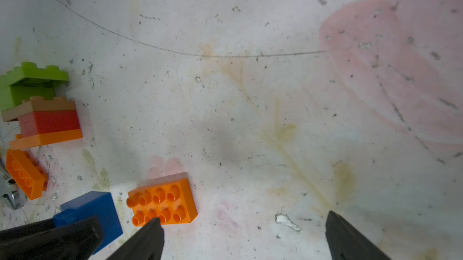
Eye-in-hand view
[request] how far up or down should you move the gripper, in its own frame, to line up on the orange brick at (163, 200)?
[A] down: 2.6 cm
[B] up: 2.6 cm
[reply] A
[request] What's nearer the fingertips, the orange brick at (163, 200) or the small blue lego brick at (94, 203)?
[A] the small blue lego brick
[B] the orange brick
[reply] B
